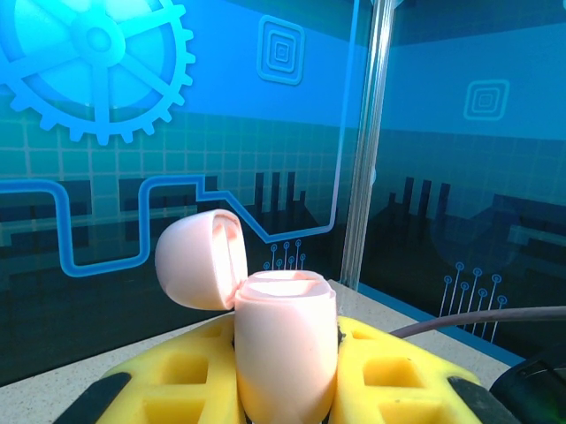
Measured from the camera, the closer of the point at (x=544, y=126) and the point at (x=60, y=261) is the point at (x=60, y=261).
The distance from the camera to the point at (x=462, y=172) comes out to twenty-eight inches.
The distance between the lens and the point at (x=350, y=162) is thirty-five inches.
